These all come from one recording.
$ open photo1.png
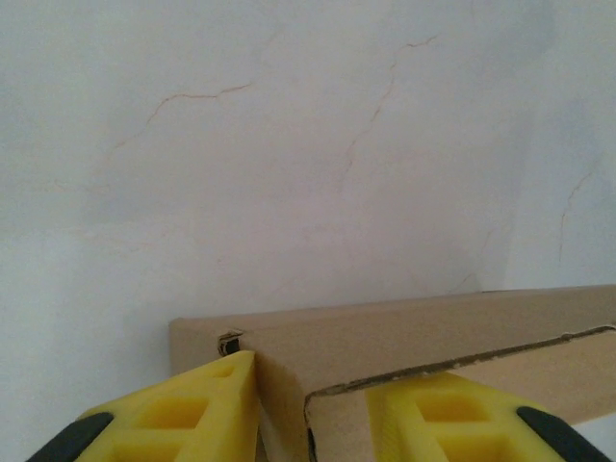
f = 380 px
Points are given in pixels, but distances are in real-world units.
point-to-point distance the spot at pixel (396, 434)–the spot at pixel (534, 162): 45.3 cm.
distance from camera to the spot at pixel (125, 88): 27.6 cm.
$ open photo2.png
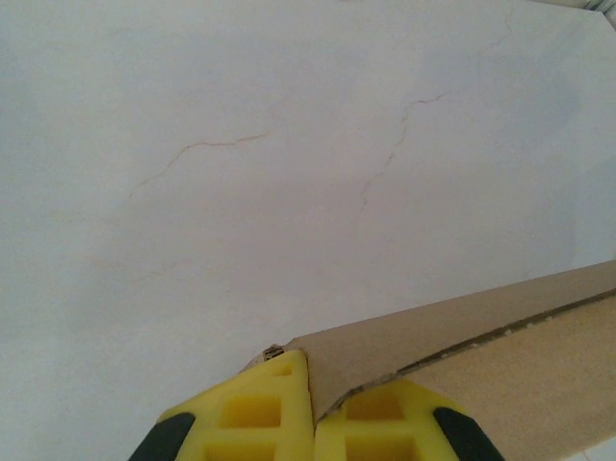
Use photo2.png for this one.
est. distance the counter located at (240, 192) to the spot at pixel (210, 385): 14.6 cm.
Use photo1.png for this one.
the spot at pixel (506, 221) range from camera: 39.3 cm.
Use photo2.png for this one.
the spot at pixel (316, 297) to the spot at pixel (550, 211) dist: 27.9 cm.
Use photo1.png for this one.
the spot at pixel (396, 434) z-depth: 6.4 cm.
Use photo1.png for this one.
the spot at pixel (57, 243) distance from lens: 24.0 cm.
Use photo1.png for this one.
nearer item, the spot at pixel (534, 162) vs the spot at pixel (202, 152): The spot at pixel (202, 152).
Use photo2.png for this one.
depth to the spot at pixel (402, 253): 32.1 cm.
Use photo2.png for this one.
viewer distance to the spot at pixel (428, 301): 30.6 cm.
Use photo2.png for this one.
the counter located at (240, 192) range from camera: 30.7 cm.
